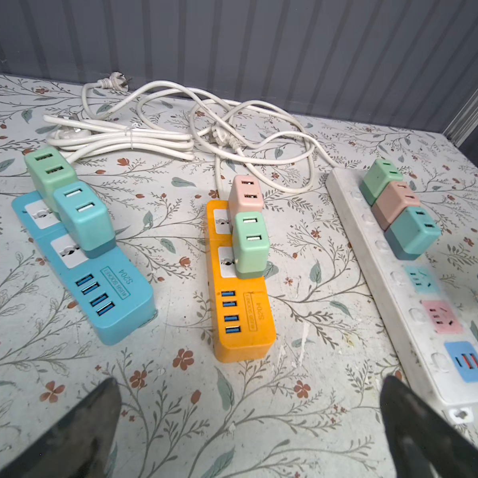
I need the distance from the fingertips to the blue power strip @ 124,315.
a. 0.255 meters
b. 0.149 meters
b. 0.149 meters
From the jaws, how far left or right is the orange power strip @ 241,331 (m)?
left: 0.005 meters
What distance along the pointing axis separates the jaws from the orange power strip @ 241,331?
a. 0.105 meters
b. 0.049 meters
a. 0.105 meters
